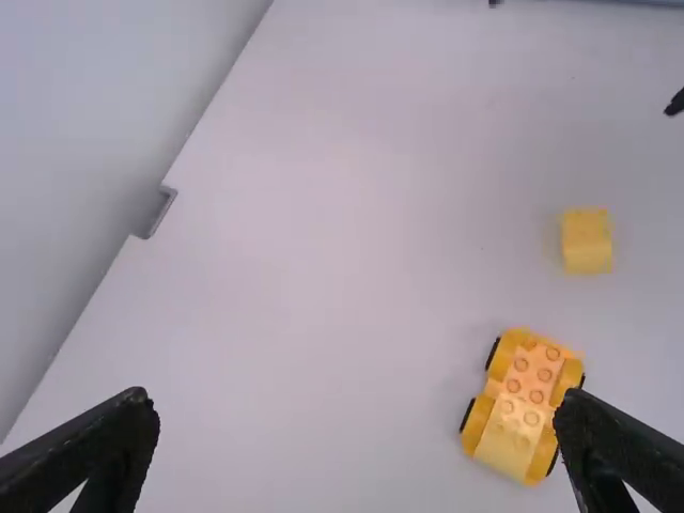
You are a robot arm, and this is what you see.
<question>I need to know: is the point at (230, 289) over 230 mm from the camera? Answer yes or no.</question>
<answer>Yes</answer>
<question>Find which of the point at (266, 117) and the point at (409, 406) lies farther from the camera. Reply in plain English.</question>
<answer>The point at (266, 117) is farther.</answer>
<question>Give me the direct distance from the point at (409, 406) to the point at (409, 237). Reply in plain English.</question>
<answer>It's about 141 mm.</answer>
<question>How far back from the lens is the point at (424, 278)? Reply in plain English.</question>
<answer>About 351 mm from the camera.</answer>
